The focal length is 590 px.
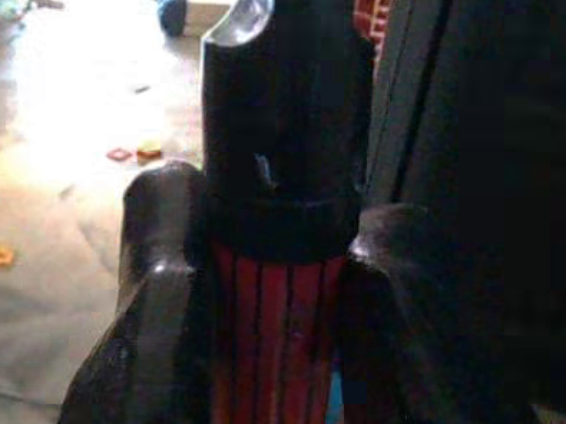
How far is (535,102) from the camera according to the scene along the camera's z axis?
0.92 meters

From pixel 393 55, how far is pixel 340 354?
2.843 feet

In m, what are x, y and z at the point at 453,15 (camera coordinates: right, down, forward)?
(0.253, -0.295, 0.896)

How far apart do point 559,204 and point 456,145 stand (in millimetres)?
187

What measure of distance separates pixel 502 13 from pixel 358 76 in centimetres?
90.1

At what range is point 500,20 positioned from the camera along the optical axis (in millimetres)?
885

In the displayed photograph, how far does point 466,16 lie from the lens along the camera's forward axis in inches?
35.19

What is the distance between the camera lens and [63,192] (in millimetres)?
1602

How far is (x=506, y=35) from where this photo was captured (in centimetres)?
89.1

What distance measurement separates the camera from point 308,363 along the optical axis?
0.09m

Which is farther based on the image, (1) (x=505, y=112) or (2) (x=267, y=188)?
(1) (x=505, y=112)

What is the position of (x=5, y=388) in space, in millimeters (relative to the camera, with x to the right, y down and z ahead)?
(-502, 320, 1009)

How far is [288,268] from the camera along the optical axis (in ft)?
0.28

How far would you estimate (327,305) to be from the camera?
0.302ft

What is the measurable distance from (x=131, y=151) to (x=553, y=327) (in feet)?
4.35

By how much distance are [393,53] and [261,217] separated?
2.875 feet

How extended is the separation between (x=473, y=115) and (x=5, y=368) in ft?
3.09

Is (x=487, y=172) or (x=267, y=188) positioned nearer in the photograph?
(x=267, y=188)

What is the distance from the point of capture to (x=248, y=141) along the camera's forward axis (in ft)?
0.25

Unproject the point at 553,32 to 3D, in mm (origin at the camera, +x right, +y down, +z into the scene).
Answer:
(388, -259, 874)
